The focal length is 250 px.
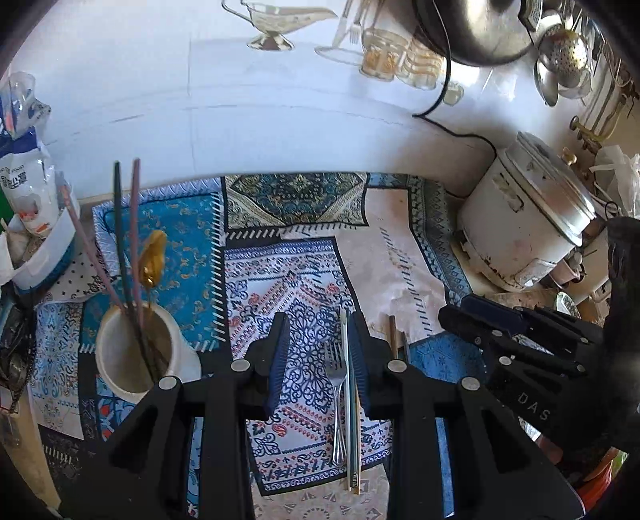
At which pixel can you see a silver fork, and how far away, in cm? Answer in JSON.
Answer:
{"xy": [335, 384], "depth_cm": 26.3}

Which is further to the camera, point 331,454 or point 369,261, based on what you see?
point 369,261

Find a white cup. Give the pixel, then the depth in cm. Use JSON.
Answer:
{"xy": [138, 356], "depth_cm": 18.5}

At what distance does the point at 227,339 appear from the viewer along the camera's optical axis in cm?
26.7

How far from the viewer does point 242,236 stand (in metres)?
0.360

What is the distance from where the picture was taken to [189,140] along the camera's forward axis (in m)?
0.284

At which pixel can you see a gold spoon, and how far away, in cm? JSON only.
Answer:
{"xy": [154, 254], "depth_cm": 16.4}

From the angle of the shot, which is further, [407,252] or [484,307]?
[407,252]

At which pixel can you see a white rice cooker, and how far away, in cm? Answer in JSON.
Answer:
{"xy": [524, 224], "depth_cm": 30.5}

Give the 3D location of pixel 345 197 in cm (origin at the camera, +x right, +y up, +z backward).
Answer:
(4.4, 10.8, -42.9)

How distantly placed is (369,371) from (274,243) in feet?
0.991

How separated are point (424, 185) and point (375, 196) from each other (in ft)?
0.358

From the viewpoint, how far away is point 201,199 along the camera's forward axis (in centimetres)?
35.7

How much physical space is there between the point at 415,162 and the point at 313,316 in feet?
1.079

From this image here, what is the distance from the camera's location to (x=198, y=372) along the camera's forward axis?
22.6 centimetres

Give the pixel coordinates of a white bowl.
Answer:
[48, 249]

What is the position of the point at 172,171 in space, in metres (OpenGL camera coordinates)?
(-0.229, 0.134, -0.313)

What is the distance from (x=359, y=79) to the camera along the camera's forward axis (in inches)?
10.48

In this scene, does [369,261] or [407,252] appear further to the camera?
[407,252]

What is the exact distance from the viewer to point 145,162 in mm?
283

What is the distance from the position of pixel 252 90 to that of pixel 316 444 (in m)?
0.431

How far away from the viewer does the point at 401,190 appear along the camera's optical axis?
44.6 cm
